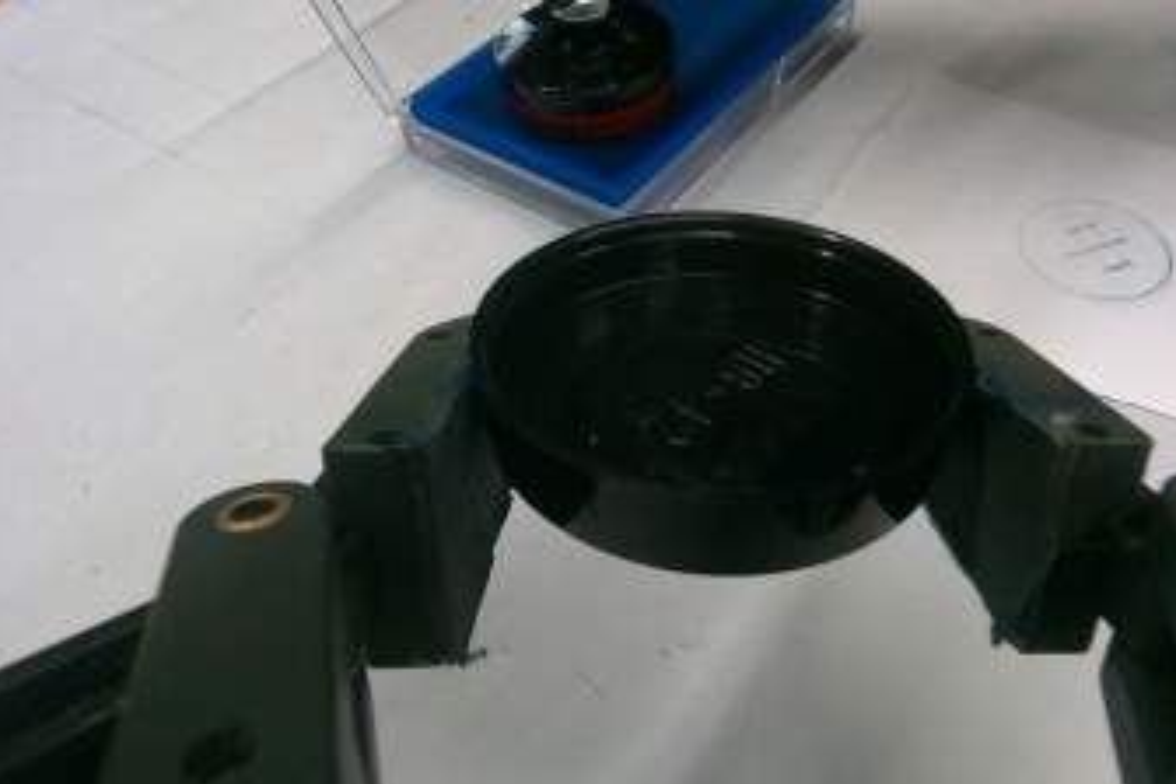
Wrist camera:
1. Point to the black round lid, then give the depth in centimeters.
(719, 376), 10.9 cm
